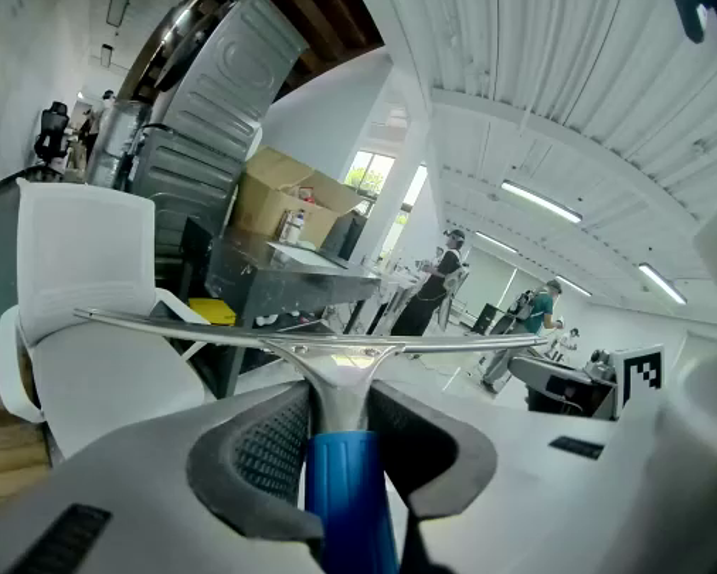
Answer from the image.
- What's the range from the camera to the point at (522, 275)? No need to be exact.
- Roughly 496 cm.
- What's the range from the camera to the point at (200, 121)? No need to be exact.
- Roughly 67 cm.
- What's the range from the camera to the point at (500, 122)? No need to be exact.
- Roughly 189 cm.
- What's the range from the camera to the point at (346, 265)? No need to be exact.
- Roughly 130 cm.
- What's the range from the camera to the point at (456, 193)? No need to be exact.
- Roughly 448 cm.
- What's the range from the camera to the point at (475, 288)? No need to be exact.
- Roughly 539 cm.
